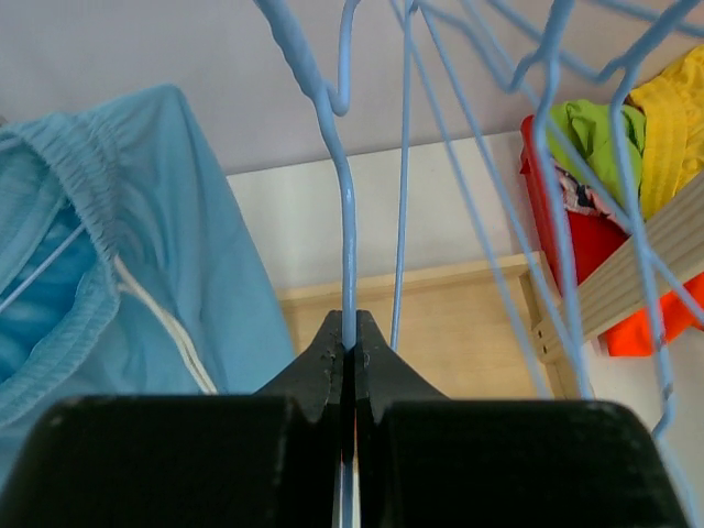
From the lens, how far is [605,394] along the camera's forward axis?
1.751 feet

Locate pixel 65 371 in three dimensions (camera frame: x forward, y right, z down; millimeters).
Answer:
(264, -181, 68)

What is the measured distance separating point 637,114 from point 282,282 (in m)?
0.551

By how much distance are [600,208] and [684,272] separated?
35.5 centimetres

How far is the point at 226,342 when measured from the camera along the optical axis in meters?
0.437

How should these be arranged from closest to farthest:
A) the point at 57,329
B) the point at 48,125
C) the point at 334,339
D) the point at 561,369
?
the point at 334,339
the point at 48,125
the point at 57,329
the point at 561,369

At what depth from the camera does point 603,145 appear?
22.38 inches

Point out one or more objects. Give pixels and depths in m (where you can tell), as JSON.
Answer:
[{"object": "light blue shorts", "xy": [121, 286], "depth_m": 0.291}, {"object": "blue wire hanger", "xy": [348, 209]}]

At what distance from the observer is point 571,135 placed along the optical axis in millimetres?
594

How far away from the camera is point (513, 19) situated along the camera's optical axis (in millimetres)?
535

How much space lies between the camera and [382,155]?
72.1 centimetres

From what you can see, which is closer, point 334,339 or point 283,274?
point 334,339

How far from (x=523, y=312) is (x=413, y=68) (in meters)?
0.371

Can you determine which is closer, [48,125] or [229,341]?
[48,125]

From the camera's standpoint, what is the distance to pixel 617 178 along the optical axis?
57.8 cm

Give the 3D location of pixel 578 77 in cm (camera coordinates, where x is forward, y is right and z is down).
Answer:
(64.7, 33.9, -28.1)

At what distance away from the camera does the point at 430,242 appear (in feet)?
2.134

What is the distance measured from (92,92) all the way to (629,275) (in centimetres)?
64.6
